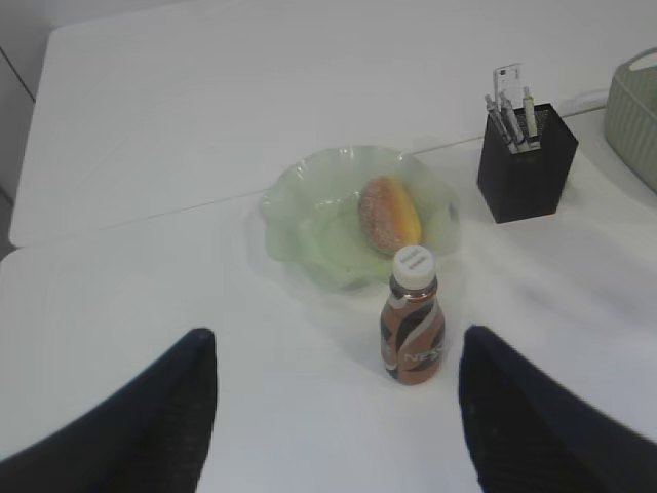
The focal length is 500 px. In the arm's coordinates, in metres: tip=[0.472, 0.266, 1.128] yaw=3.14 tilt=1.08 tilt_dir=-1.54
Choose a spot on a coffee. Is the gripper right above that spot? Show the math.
Coffee: pixel (413, 331)
Spot straight below the gripper: below the image
Gap right in the image ≈ 0.048 m
Gap up in the image ≈ 0.153 m
Image right, in the arm's axes = (cos(yaw), sin(yaw)) = (cos(3.14), sin(3.14)) = (-1.000, 0.002)
Image up, in the arm's axes = (-sin(yaw), cos(yaw)) = (-0.002, -1.000)
Move = gap right × image right + gap up × image up = 0.048 × (-1.000, 0.002) + 0.153 × (-0.002, -1.000) = (-0.048, -0.153) m
Target = tip + move = (0.472, 0.266) + (-0.048, -0.153) = (0.424, 0.113) m
Length of the move = √((-0.048)² + (-0.153)²) = 0.160 m
Lined up (within 0.02 m)? 0.160 ≥ 0.02, so no
